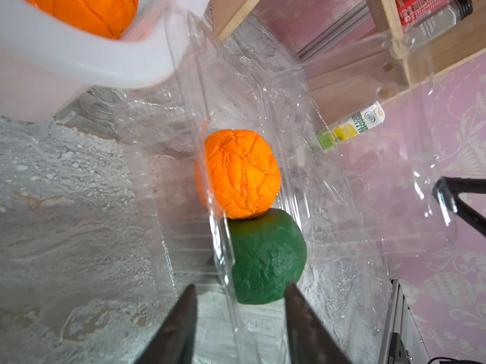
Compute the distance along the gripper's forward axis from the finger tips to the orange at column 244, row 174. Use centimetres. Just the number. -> 6.6
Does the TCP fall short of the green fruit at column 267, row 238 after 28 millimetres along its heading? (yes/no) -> Yes.
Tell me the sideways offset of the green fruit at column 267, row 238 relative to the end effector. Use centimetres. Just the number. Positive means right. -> 1.7
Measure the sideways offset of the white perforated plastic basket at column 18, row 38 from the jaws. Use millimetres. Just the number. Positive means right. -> -49
